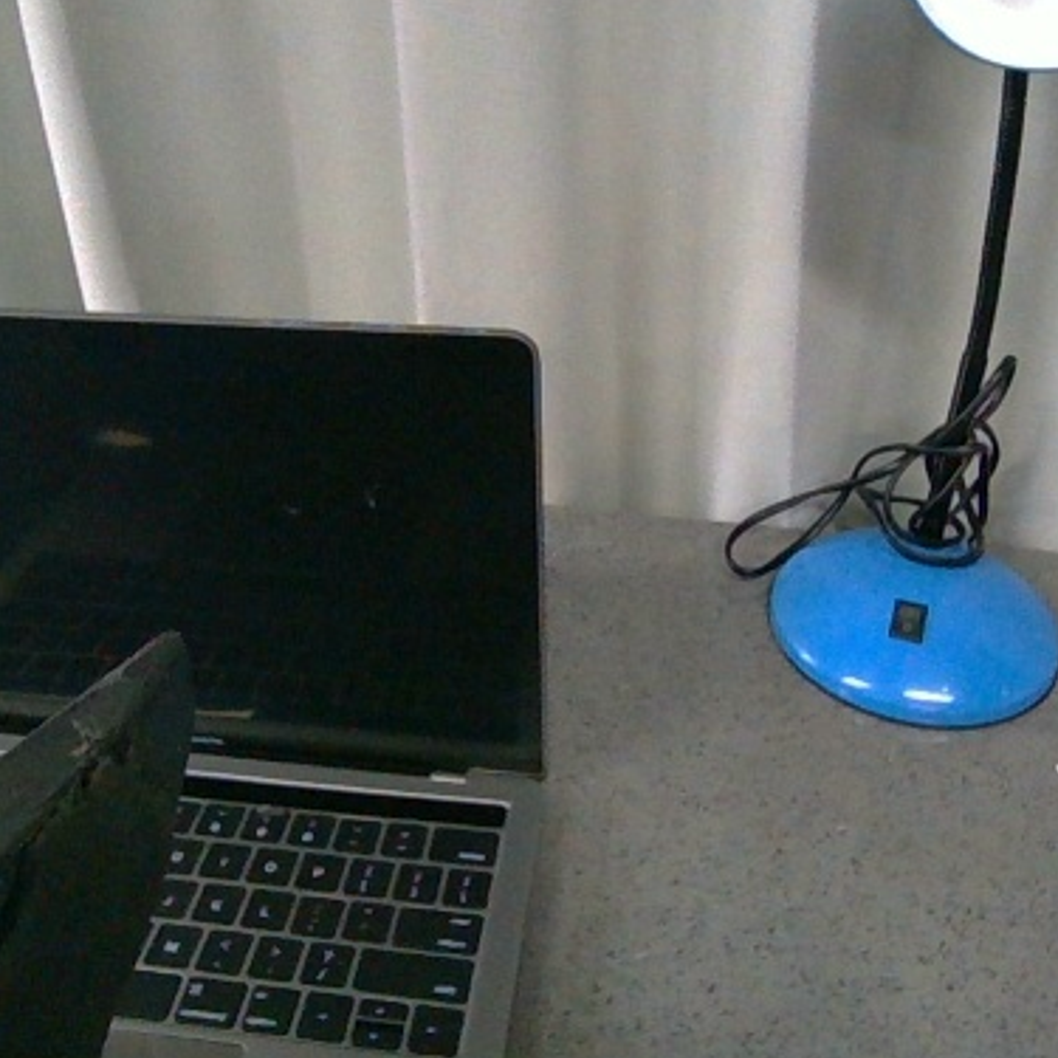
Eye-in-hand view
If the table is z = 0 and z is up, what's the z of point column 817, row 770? 0.0 cm.
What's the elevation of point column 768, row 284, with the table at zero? 15.2 cm.
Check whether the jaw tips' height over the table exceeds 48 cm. No.
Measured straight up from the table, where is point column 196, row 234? 15.1 cm.
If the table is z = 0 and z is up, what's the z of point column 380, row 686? 6.0 cm.
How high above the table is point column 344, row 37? 26.1 cm.
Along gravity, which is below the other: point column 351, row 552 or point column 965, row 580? Point column 965, row 580.
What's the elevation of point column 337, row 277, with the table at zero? 12.5 cm.
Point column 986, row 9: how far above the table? 30.3 cm.
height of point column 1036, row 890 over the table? 0.0 cm.
